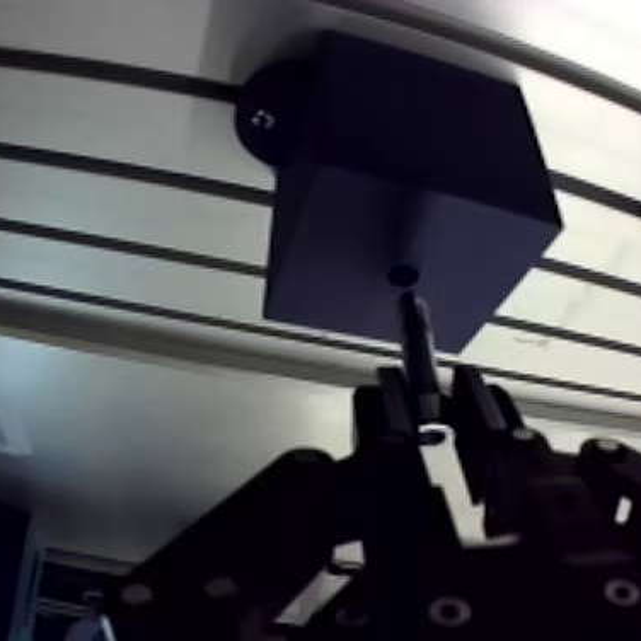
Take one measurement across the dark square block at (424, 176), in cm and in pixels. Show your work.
Real span ≈ 9.8 cm
Edges: (384, 338), (452, 67)
Span in pixels = √((452 - 384)² + (338 - 67)²) = 279 px
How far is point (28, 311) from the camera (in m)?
0.349
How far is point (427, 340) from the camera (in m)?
0.185
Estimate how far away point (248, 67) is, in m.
0.219
